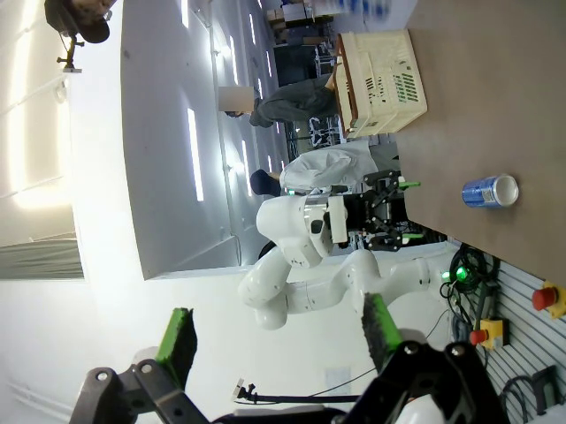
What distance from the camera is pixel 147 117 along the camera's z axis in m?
2.298

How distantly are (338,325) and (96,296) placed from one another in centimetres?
181.9

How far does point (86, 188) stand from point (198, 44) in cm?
230.4

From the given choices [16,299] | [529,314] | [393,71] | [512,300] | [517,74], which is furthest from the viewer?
[16,299]

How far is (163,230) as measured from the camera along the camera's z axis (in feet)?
7.909

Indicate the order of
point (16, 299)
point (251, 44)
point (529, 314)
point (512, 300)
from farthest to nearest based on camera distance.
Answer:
point (251, 44) > point (16, 299) > point (512, 300) > point (529, 314)

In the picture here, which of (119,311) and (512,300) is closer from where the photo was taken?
(512,300)

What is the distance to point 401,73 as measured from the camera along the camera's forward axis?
747mm

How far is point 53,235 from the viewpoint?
2902mm

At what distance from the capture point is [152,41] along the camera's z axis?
235.6 centimetres

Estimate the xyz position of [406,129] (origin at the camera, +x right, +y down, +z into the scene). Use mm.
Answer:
(418, -301, 999)

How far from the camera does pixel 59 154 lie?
276.9 centimetres

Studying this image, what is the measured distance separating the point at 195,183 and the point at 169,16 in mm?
1771

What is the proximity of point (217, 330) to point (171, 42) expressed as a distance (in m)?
2.660

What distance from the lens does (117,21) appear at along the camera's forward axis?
189.4cm

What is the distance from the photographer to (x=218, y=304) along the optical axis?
2.002 metres

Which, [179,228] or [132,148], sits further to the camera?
[179,228]

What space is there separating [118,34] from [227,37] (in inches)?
99.84

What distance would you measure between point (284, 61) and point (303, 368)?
19.762 ft

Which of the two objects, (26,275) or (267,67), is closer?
(26,275)

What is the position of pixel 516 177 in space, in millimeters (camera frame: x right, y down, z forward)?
(373, -66, 413)

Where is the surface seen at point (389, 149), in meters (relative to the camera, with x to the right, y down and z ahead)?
(0.725, -0.466, 2.060)

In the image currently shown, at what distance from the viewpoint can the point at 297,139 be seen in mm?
6098
